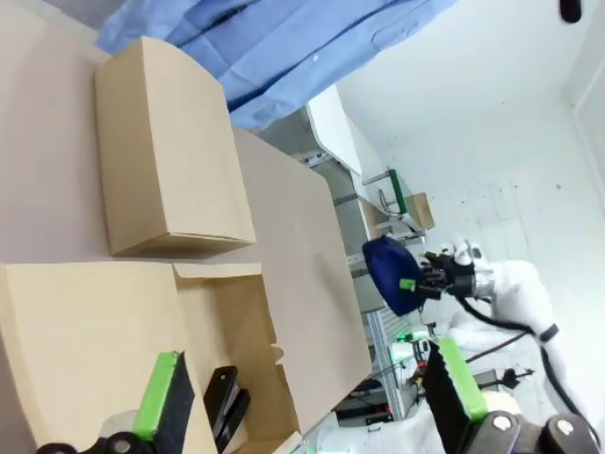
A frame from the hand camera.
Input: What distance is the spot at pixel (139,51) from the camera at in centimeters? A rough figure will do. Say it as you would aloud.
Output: forty-three centimetres
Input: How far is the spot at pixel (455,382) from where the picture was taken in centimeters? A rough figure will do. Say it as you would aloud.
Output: eleven centimetres
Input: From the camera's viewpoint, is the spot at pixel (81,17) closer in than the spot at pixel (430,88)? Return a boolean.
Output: true
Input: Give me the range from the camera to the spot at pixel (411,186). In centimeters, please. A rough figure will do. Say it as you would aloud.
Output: three hundred fifty-eight centimetres
